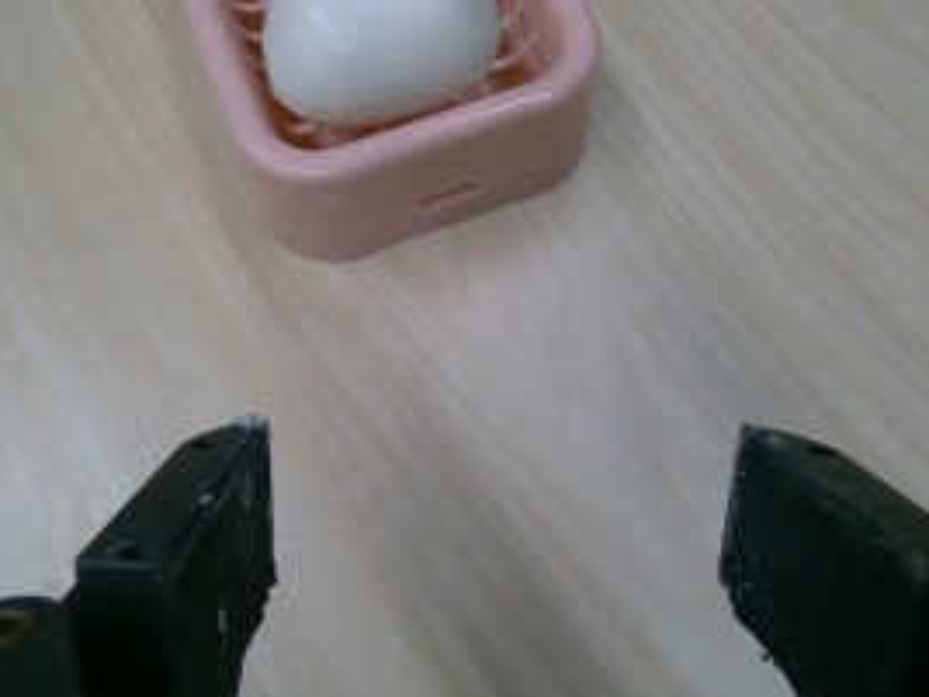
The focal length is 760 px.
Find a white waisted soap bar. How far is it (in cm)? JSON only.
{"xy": [372, 60], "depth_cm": 15.2}
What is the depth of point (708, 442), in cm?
17.3
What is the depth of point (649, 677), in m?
0.160
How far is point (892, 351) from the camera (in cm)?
17.7
